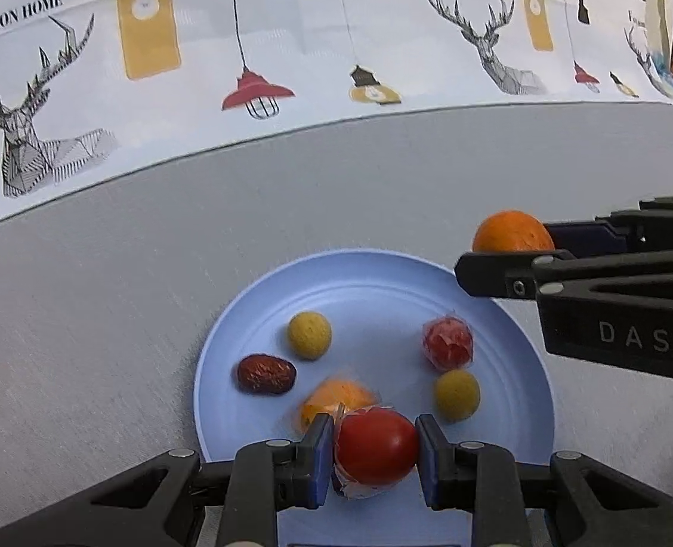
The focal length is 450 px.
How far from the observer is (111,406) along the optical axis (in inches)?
8.88

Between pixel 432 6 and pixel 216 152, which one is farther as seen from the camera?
pixel 432 6

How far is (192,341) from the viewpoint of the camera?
262mm

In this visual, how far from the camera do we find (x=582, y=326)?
104 mm

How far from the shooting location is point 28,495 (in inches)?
7.05

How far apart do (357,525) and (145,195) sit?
11.80 inches

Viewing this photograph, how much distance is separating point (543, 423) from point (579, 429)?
0.045 m

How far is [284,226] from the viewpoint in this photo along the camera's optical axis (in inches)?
13.29

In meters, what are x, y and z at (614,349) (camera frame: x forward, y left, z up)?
(0.097, -0.071, -0.018)

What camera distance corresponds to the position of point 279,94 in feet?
1.492

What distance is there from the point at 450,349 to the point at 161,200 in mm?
254

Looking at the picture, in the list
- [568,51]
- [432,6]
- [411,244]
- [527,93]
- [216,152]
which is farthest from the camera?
[568,51]

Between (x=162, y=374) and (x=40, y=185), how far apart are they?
9.73 inches

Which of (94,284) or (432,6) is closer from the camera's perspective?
(94,284)

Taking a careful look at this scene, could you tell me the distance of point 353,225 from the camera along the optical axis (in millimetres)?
347

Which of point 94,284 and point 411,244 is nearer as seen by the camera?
point 94,284

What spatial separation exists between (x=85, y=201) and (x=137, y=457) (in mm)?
233

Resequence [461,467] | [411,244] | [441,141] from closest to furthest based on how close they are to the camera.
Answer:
1. [461,467]
2. [411,244]
3. [441,141]

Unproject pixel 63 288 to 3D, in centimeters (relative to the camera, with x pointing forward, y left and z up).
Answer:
(27.7, 19.7, -0.6)

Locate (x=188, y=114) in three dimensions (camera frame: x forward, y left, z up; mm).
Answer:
(419, 153, 165)

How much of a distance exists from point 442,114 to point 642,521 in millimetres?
505

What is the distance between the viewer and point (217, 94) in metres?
0.433

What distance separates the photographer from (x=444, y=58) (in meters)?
0.559
